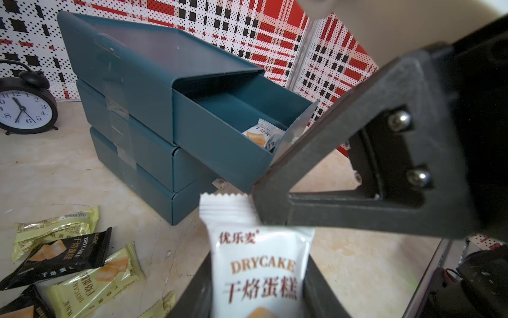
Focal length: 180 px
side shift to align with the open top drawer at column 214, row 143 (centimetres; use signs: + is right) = -4.0
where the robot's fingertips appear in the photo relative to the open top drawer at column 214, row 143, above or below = below
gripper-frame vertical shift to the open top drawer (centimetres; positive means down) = -2.2
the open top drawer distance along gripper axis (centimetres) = 9.6
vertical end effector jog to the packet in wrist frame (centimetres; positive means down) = -2.6
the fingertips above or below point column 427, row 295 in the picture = above
